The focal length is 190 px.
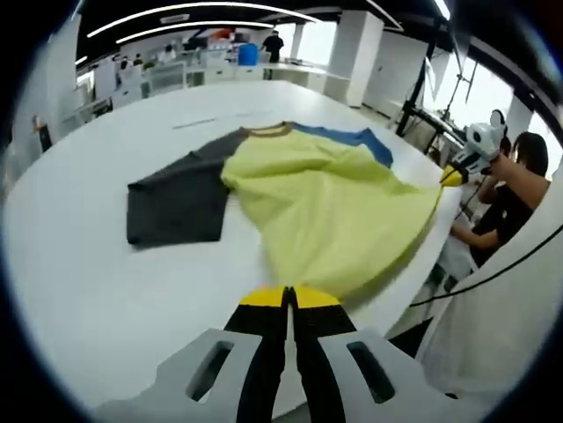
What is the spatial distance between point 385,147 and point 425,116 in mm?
398

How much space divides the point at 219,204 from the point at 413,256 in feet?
0.947

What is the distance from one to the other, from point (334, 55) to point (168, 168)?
15.233 feet

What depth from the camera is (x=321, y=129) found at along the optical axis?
46.8cm

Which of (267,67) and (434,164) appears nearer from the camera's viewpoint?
(434,164)

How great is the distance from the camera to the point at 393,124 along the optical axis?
182.7 cm

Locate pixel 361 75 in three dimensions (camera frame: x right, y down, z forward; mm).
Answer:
(1620, -2979, 3187)

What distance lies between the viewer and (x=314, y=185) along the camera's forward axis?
27.6 centimetres

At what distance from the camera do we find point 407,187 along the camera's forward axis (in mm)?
325

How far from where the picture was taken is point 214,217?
223 millimetres

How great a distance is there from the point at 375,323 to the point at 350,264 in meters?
0.079

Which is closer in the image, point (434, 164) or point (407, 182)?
point (407, 182)

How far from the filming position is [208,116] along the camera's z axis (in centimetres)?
45.0

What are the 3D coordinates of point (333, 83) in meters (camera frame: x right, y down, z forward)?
(1.013, -2.816, 3.453)

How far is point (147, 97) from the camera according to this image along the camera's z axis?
1.365 metres

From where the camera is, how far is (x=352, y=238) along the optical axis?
20.8cm

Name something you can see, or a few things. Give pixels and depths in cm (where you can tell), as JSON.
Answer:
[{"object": "white table", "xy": [79, 264]}, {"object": "thin white strip", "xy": [198, 122], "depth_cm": 41.7}]

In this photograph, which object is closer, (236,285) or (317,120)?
(236,285)
